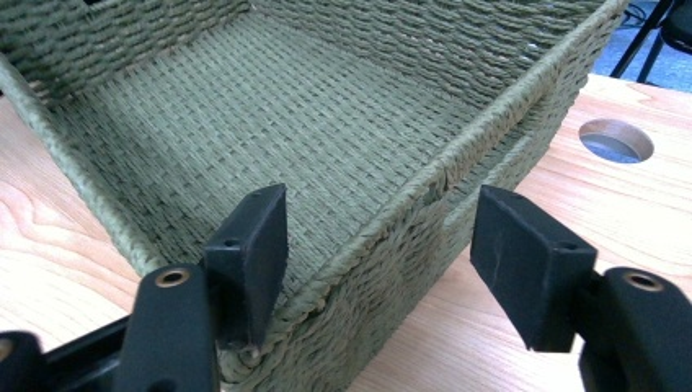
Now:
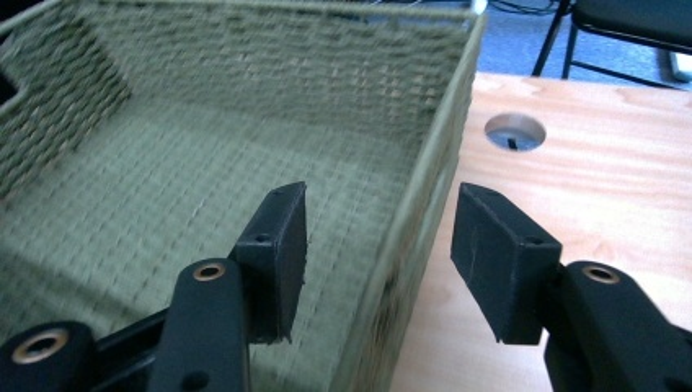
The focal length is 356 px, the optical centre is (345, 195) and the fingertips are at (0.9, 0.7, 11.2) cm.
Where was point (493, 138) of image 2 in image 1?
[587, 143]
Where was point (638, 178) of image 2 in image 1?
out of view
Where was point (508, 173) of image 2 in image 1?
[604, 184]
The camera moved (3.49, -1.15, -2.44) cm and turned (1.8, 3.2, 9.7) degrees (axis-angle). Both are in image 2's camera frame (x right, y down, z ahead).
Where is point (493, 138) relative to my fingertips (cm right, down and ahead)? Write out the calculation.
Match in image 1: (587, 143)
Lens distortion: small
Without the rotation = (587, 143) rotated by (-1.8, -3.2, -9.7) degrees = (547, 119)
Parallax in x = 547 - 493 = 54 px
Pixels from centre = 547 - 345 = 202 px
Depth = (focal length × move right - pixels from centre × move ahead) / parallax = (356 × 3.49 - 202 × (-2.44)) / 54 = (1242.44 - (-492.88)) / 54 = 1735.32 / 54 = 32.1 cm
Right of the camera = (x - centre x) × depth / focal length = (493 - 345) × 32.1 / 356 = 13.3 cm
Down from the camera = (y - centre y) × depth / focal length = (138 - 195) × 32.1 / 356 = -5.1 cm
Offset = (right, down, depth) - fingertips = (13.3, -5.1, 32.1) - (0.9, 0.7, 11.2) = (12.4, -5.8, 20.9) cm
If I closed now, would that point be between the fingertips? no
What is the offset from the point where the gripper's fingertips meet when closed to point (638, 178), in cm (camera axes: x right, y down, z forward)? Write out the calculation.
Match in image 1: out of view, so can't triangulate
Depth ≈ 25.9 cm
Right of the camera ≈ 21.6 cm
Down from the camera ≈ -1.2 cm
Offset = (right, down, depth) - fingertips = (21.6, -1.2, 25.9) - (0.9, 0.7, 11.2) = (20.7, -1.9, 14.7) cm
If I closed now, would that point be between the fingertips? no
